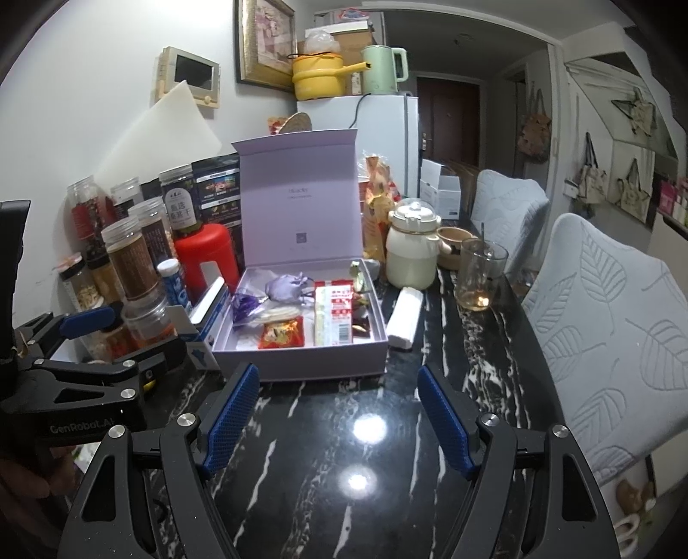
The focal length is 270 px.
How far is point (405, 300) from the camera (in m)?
0.430
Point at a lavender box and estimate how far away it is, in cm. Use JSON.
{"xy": [299, 179], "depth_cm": 45.3}
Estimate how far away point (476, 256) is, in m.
0.375
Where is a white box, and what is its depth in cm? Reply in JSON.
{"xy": [445, 202], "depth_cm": 80.2}
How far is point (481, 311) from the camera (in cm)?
42.7
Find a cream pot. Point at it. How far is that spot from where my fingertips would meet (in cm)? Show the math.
Where the fingertips would meet: at (340, 366), depth ≈ 12.9 cm
Cream pot: at (414, 243), depth ≈ 42.4 cm
Ahead = object depth - fingertip depth = 42.4 - 12.9 = 29.5 cm
Right of the fingertips ≈ 12.5 cm
Down from the fingertips ≈ -11.9 cm
Straight-line distance = √(ahead² + right² + down²) = √(29.5² + 12.5² + (-11.9)²) = 34.2 cm
